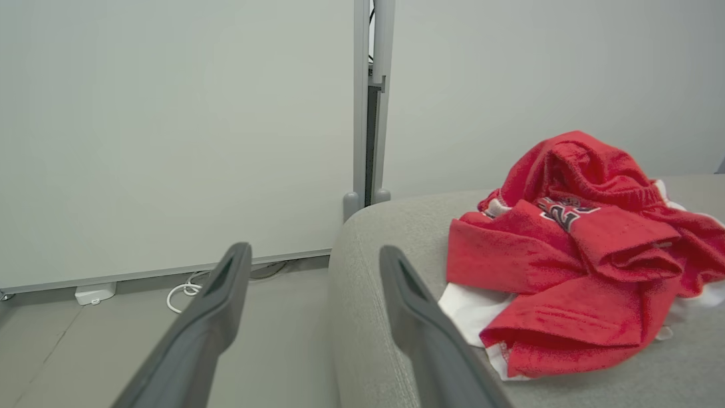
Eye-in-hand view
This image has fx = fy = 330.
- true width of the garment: 0.184 meters
